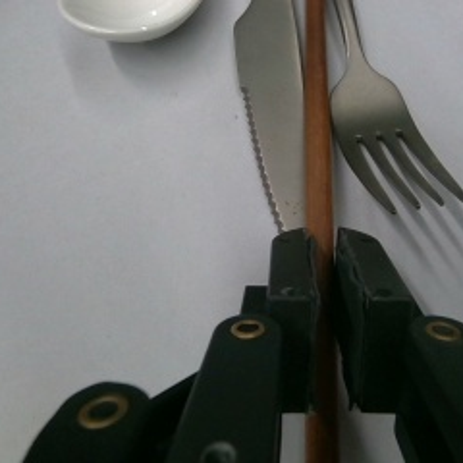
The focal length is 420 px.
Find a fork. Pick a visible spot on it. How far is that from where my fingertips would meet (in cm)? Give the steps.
Where the fingertips would meet: pixel (312, 256), depth ≈ 11.2 cm
Fork: pixel (371, 118), depth ≈ 12.6 cm
Forward = object depth − fingertip depth = 12.6 − 11.2 = 1.4 cm
Right of the fingertips ≈ 1.9 cm
Down from the fingertips ≈ -4.1 cm
Distance = √(forward² + right² + down²) = √(1.4² + 1.9² + (-4.1)²) = 4.7 cm
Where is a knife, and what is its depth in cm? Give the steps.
Position in the image: (267, 43)
Edge pixels: (249, 117), (301, 112)
Size in the image = √((301 − 249)² + (117 − 112)²) = 52 px
Physical size ≈ 1.6 cm
Depth = focal length × physical size ÷ size in the image = 420 × 1.6 ÷ 52 = 12.9 cm
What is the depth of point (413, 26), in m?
0.140
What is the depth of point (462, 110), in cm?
12.8
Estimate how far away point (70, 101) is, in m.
0.139
